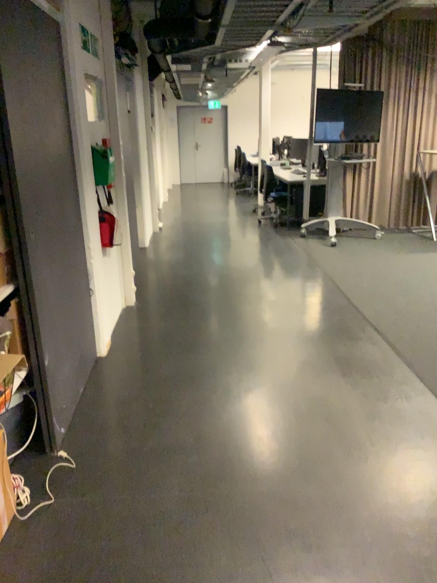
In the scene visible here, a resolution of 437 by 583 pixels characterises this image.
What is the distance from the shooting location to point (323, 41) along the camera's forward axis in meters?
4.18

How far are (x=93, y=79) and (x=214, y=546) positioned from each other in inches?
109

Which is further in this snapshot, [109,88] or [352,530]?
[109,88]

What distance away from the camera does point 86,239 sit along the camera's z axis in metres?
2.96

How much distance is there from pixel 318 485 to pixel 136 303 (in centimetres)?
269

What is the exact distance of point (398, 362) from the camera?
3.20m

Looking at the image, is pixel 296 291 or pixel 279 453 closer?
pixel 279 453

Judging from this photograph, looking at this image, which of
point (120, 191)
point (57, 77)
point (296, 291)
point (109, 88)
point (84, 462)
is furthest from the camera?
point (296, 291)

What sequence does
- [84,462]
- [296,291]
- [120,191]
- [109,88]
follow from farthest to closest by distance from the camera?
[296,291] > [120,191] > [109,88] > [84,462]

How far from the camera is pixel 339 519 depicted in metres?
1.93

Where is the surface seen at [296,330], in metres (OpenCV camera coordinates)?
(0.60, 0.35, 3.76)

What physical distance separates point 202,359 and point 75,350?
0.94 meters

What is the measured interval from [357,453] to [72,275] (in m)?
1.72

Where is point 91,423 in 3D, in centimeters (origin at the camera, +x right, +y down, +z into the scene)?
(-67, 73, 258)

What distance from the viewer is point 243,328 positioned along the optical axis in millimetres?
3812

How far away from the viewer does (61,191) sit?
248 cm

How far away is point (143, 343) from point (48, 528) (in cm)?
174

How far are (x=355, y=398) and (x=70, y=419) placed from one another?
1582 millimetres

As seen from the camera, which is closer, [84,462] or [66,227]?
[84,462]

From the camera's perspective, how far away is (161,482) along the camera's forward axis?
2.14 m

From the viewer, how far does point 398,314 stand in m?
3.99

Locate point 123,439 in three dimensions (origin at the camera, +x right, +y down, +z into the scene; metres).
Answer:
(-0.48, 0.78, 2.45)

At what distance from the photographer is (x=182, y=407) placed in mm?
2727
